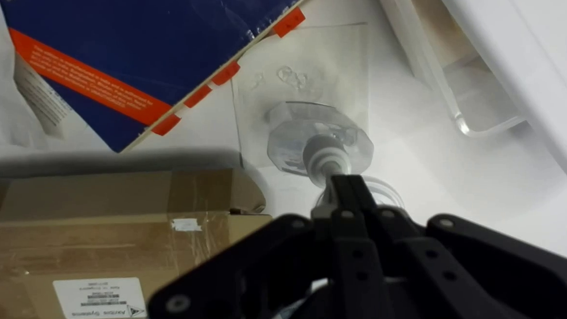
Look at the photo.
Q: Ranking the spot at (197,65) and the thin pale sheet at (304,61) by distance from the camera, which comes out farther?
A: thin pale sheet at (304,61)
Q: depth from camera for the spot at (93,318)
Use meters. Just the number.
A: 0.340
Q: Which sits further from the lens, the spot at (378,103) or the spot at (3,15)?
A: spot at (378,103)
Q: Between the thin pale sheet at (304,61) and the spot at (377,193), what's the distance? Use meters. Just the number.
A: 0.146
